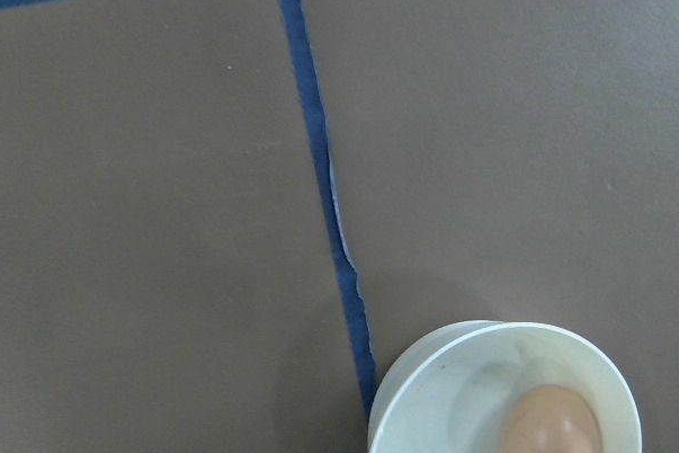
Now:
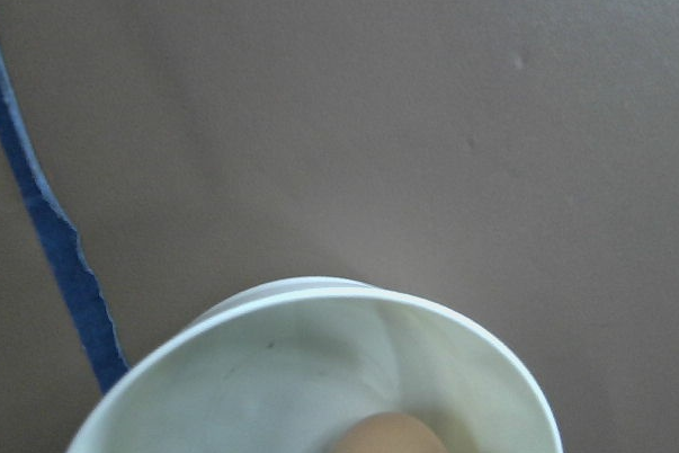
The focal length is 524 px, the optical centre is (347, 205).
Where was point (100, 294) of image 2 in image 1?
[365, 312]
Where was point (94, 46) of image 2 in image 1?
[379, 170]
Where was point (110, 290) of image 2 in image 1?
[371, 309]
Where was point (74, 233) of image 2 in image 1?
[356, 275]
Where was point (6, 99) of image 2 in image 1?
[333, 197]
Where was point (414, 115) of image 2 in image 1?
[548, 215]
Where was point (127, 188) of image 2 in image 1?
[387, 250]
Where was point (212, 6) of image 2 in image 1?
[442, 150]
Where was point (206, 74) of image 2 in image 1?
[436, 187]
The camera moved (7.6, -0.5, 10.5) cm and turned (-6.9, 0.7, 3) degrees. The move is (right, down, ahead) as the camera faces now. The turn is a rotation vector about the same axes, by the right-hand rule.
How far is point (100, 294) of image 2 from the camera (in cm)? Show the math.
In image 1: (365, 312)
Lens distortion: small
Without the rotation = (365, 312) rotated by (6.9, -0.7, -3) degrees = (362, 247)
Parallax in x = 362 - 100 = 262 px
Pixels from centre = 362 - 347 = 15 px
Depth = (focal length * move right - pixels from centre * move ahead) / parallax = (524 * 7.6 - 15 * 10.5) / 262 = (3982.4 - 157.5) / 262 = 3824.9 / 262 = 14.6 cm
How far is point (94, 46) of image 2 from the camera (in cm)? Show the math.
In image 1: (379, 170)
Lens distortion: small
Without the rotation = (379, 170) rotated by (6.9, -0.7, -3) degrees = (369, 104)
Parallax in x = 369 - 94 = 275 px
Pixels from centre = 369 - 347 = 22 px
Depth = (focal length * move right - pixels from centre * move ahead) / parallax = (524 * 7.6 - 22 * 10.5) / 275 = (3982.4 - 231) / 275 = 3751.4 / 275 = 13.6 cm
